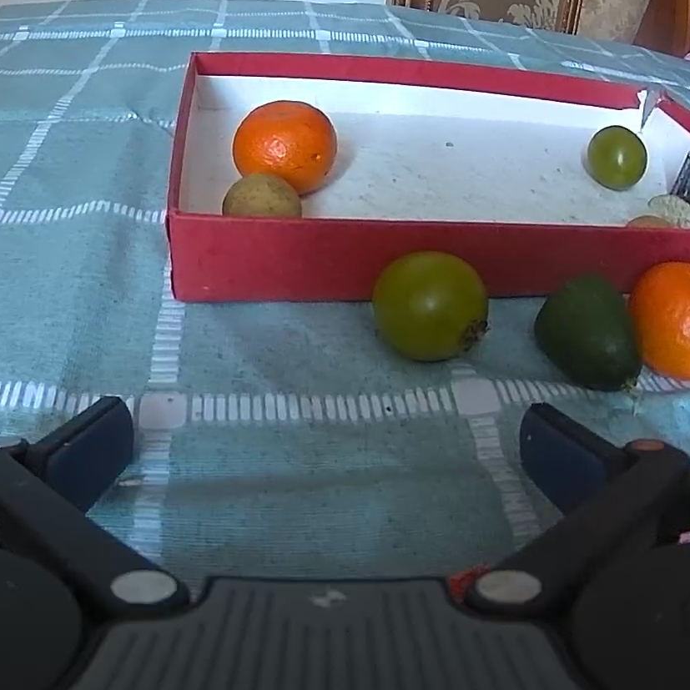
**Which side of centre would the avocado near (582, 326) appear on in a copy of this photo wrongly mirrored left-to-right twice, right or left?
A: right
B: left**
A

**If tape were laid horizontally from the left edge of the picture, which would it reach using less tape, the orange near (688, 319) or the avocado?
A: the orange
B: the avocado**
B

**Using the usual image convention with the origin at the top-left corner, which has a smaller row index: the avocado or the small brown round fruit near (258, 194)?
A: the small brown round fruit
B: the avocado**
A

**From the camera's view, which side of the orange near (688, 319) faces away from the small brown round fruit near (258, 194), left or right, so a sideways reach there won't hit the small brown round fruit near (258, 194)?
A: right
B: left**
A

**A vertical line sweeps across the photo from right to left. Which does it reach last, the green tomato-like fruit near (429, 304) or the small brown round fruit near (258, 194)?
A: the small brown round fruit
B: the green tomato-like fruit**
A

